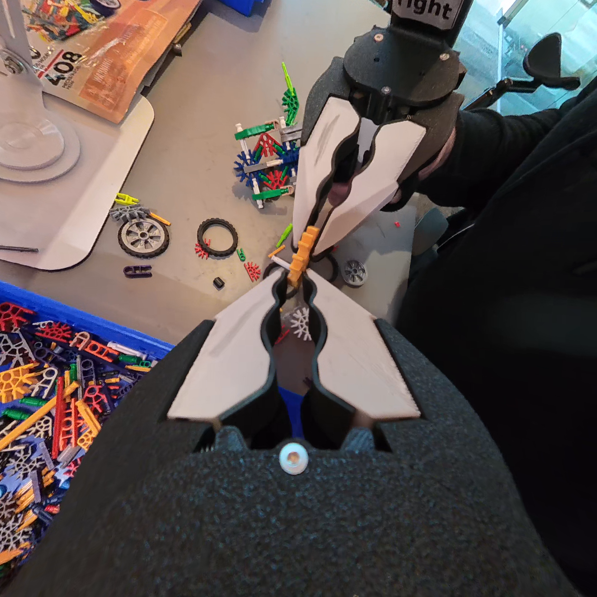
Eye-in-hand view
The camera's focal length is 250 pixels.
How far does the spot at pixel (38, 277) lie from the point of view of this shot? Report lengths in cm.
22.5

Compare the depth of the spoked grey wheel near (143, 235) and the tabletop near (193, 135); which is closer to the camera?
spoked grey wheel

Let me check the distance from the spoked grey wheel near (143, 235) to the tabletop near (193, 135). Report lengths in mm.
144

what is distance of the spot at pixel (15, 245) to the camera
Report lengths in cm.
22.2

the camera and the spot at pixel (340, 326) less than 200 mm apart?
Yes.

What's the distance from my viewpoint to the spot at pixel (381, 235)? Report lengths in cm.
36.1

